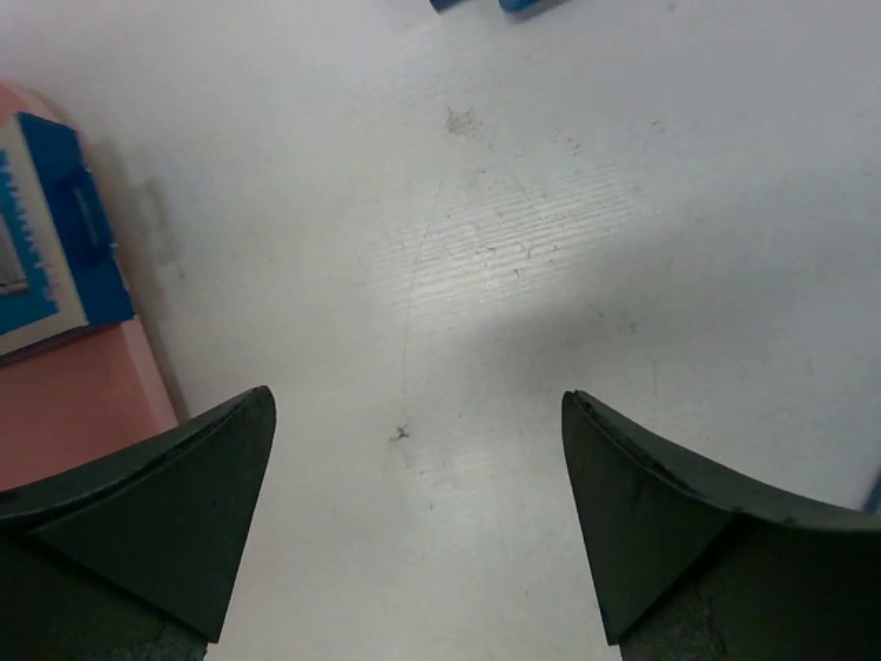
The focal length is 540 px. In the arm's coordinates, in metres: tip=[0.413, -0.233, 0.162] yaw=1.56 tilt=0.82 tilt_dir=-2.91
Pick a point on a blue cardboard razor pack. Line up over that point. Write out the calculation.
Blue cardboard razor pack: at (62, 285)
Where the gripper would land: (500, 343)
Error right in the image ≈ -0.219 m
Error up in the image ≈ 0.030 m
Image right, in the arm's axes = (cos(yaw), sin(yaw)) = (cos(1.56), sin(1.56)) = (0.011, 1.000)
Image up, in the arm's axes = (-sin(yaw), cos(yaw)) = (-1.000, 0.011)
Move = error right × image right + error up × image up = -0.219 × (0.011, 1.000) + 0.030 × (-1.000, 0.011) = (-0.032, -0.219) m
Goal = tip + move = (0.413, -0.233) + (-0.032, -0.219) = (0.381, -0.452) m
Distance to move = √((-0.032)² + (-0.219)²) = 0.221 m
Lined up before the move (within 0.02 m)? 0.221 ≥ 0.02, so no
